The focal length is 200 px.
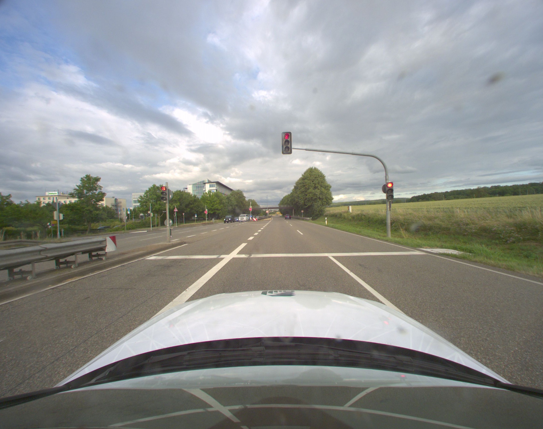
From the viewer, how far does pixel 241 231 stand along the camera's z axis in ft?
61.4

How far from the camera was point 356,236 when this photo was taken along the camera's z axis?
1304 centimetres

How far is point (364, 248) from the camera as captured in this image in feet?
28.2

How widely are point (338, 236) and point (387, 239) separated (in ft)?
10.3

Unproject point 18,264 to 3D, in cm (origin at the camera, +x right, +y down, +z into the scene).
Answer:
(-583, 116, 462)

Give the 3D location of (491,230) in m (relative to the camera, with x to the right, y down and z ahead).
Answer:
(10.26, 0.79, 9.63)

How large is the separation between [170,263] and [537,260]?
12.4 meters

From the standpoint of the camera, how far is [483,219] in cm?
1085

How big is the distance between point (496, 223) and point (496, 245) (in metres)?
1.47

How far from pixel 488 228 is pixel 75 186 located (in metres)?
65.4

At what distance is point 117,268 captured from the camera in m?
6.22

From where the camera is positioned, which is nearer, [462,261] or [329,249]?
[462,261]

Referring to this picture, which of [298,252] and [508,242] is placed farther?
[508,242]

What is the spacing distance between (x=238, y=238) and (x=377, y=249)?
27.4 feet

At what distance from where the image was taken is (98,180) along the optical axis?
150 ft

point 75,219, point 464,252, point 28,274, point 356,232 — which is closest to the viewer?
point 28,274

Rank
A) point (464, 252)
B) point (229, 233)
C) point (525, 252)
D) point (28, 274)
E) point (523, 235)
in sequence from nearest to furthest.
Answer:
point (28, 274) < point (464, 252) < point (525, 252) < point (523, 235) < point (229, 233)

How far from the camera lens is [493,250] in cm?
779

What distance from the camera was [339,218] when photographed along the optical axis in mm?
34875

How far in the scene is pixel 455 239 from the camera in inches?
433

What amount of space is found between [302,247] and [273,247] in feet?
4.29

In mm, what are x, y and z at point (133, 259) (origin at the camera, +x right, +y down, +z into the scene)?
(-5085, 1636, 7273)

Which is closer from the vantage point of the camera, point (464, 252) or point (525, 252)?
point (464, 252)
